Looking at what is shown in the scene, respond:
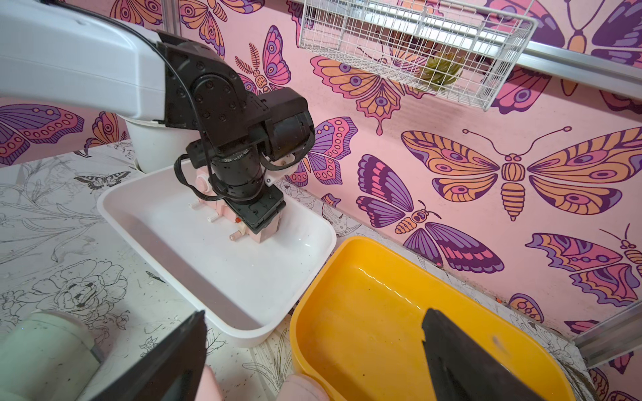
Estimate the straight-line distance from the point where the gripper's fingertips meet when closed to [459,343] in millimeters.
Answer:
52

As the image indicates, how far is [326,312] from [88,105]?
1.201ft

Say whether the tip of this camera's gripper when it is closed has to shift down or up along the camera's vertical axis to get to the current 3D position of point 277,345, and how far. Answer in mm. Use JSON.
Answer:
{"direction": "down", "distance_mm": 148}

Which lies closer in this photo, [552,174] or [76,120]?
[552,174]

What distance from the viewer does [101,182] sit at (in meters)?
0.478

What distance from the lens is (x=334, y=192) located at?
24.51 inches

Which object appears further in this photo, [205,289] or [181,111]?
[205,289]

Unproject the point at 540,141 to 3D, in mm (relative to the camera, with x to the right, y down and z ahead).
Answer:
(388, -88, 387)

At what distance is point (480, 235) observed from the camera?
0.489 m

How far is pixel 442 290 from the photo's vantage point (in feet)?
1.273

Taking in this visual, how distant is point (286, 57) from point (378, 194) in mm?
384

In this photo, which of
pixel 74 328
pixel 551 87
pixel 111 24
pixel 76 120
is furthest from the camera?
pixel 76 120

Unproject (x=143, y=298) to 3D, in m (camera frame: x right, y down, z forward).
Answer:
(-0.251, 0.139, 0.328)

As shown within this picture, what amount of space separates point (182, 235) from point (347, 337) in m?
0.339

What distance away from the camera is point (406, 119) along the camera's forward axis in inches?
18.66

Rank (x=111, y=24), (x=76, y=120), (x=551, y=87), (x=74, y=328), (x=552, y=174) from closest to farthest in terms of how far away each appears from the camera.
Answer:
1. (x=111, y=24)
2. (x=74, y=328)
3. (x=551, y=87)
4. (x=552, y=174)
5. (x=76, y=120)

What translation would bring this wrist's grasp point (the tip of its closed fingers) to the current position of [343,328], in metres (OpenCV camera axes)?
(0.044, 0.145, 0.265)

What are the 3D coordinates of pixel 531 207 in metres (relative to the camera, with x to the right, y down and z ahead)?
(0.410, 0.019, 0.429)

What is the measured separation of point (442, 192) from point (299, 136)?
37.7 centimetres

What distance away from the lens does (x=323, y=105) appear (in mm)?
547

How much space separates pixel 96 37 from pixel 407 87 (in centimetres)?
46.0

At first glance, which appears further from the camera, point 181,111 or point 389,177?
point 389,177

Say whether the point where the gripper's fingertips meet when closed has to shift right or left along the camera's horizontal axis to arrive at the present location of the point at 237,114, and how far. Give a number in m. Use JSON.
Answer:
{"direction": "left", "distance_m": 0.072}

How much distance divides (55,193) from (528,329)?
95.7cm

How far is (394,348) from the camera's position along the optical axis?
0.355m

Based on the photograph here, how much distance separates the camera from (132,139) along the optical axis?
47.9 cm

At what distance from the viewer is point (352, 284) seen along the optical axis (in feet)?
1.391
